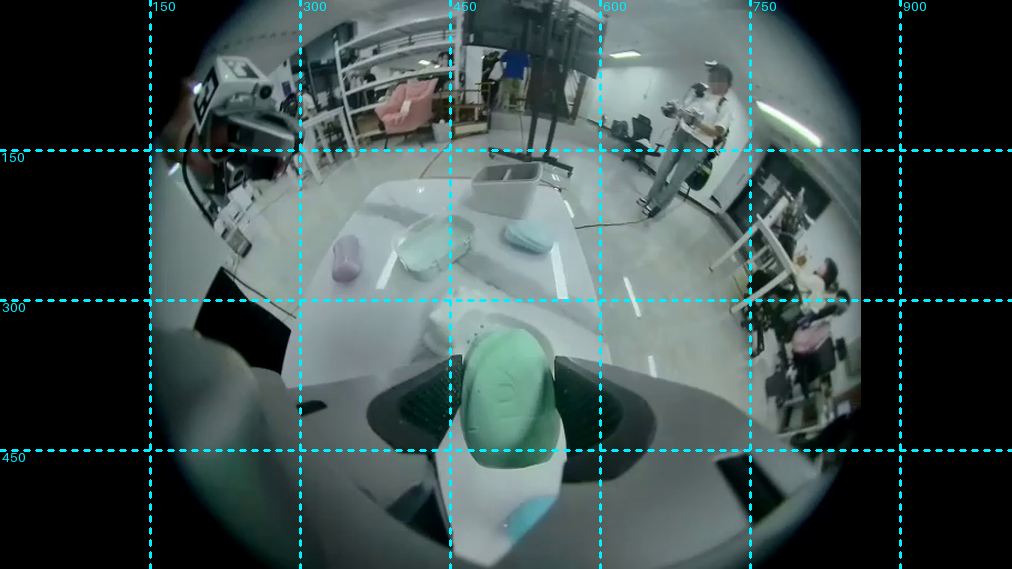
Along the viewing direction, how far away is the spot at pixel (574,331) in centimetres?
Close to 21 centimetres.

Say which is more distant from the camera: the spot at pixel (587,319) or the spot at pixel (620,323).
The spot at pixel (620,323) is the farther one.

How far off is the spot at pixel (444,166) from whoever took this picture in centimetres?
About 136 centimetres.

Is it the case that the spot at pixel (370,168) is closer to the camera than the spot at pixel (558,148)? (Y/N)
Y

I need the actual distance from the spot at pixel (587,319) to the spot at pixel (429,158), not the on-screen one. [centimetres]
roughly 207 centimetres

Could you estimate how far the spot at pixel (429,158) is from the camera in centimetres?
Its depth is about 147 centimetres.

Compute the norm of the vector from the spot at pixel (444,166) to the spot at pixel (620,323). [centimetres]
I get 184 centimetres.

